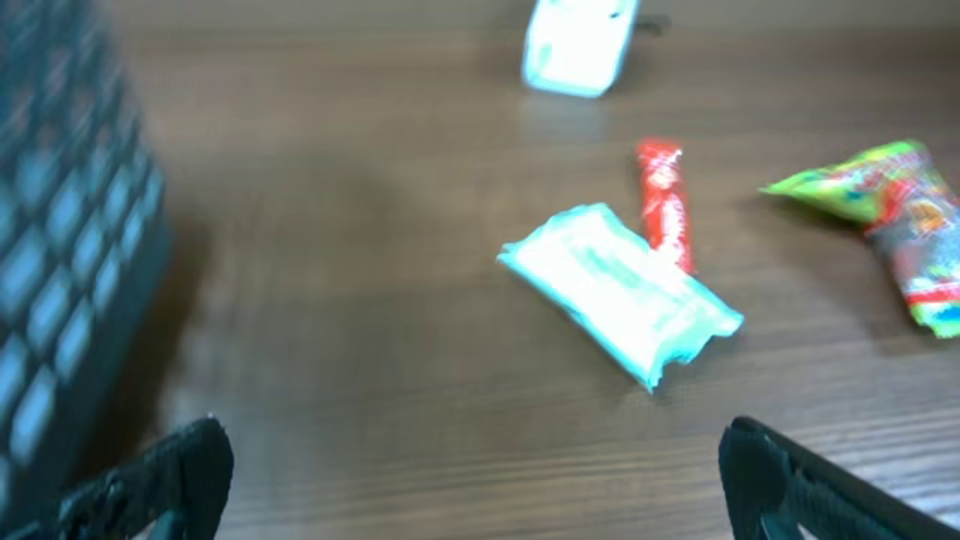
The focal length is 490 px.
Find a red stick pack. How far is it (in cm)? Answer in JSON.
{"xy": [663, 203], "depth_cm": 35.8}
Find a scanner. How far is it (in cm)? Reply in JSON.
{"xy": [578, 42], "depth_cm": 46.8}
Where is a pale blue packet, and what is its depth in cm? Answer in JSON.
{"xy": [620, 293], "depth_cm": 28.0}
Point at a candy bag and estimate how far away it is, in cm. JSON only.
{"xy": [878, 189], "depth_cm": 34.4}
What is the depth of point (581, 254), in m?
0.30
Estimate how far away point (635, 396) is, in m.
0.27
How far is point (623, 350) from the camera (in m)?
0.26
